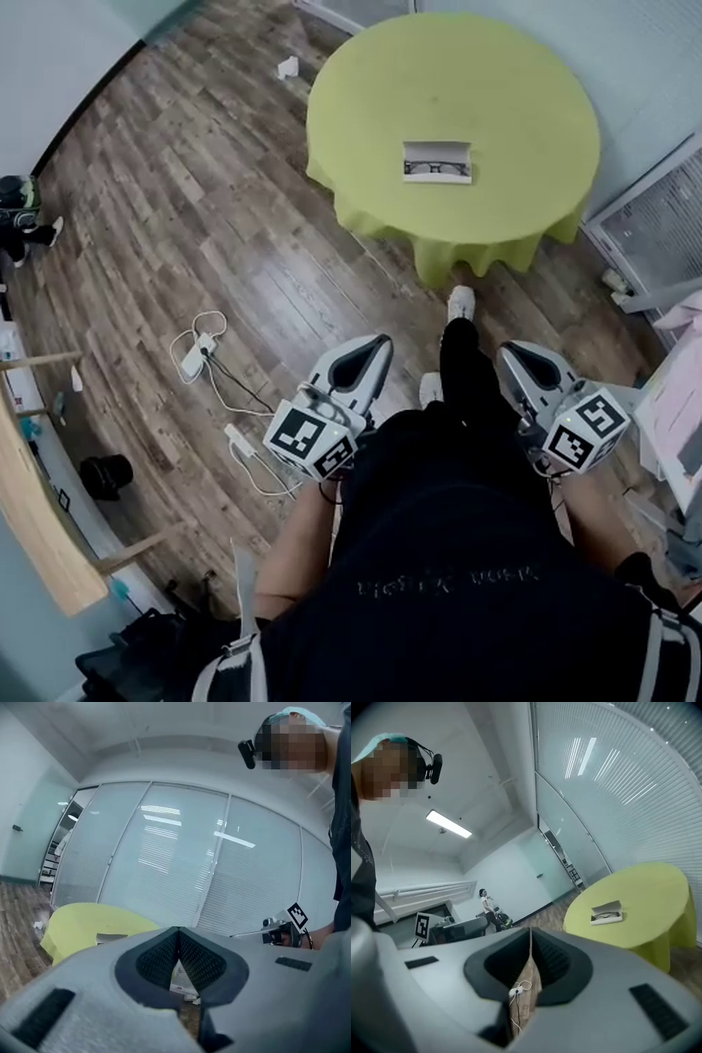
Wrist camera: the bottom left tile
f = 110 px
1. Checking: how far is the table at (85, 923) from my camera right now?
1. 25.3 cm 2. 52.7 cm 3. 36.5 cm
2
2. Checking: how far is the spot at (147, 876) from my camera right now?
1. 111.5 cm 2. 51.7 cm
1
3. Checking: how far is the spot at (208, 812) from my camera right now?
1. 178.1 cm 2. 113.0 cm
2
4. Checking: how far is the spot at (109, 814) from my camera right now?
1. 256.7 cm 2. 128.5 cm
2
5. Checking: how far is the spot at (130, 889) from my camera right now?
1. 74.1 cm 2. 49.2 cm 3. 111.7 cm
3
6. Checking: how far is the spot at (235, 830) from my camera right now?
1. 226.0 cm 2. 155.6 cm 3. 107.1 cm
3
